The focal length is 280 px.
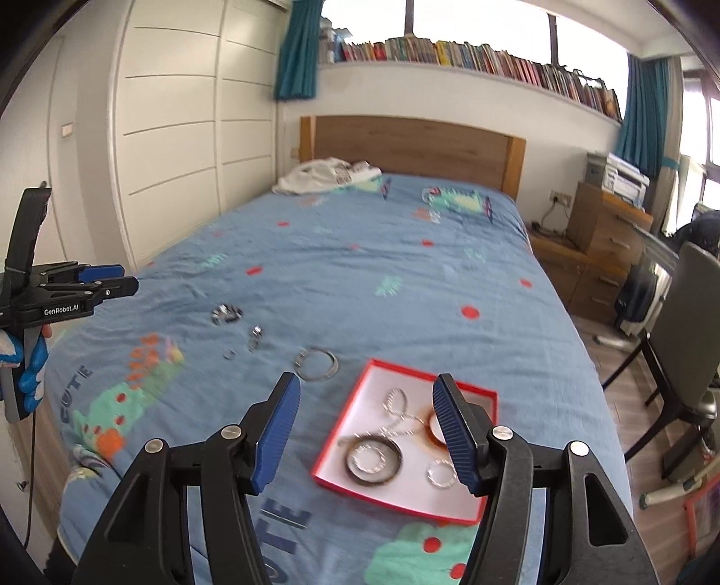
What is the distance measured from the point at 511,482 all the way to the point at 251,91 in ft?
7.124

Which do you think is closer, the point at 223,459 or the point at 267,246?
the point at 223,459

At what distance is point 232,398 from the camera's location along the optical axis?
0.381 m

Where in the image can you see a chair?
(688, 324)

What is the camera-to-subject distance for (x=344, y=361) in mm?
458

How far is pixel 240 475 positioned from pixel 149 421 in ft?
1.397

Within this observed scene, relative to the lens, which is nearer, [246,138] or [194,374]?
[194,374]

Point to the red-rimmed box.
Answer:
[483, 398]

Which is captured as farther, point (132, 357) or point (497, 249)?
point (497, 249)

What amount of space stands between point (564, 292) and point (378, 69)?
76.22 inches

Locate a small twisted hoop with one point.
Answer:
[440,474]

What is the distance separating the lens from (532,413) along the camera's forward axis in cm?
36.3

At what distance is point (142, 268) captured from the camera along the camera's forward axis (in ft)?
2.473

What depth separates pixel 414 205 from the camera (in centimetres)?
128.7

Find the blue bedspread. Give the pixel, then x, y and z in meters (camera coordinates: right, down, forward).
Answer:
[360,279], at (-0.015, -0.066, 0.678)

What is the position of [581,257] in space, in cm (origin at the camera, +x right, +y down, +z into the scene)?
(130.8, -29.8, 129.3)

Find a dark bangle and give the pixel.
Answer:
[373, 461]

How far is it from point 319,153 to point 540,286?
171.2cm

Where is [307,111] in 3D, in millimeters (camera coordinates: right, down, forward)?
(-442, -1454, 1663)

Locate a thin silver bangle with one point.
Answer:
(316, 359)

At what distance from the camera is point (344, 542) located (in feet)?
0.742

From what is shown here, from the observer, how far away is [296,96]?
60.81 inches

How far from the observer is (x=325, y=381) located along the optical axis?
1.376 ft
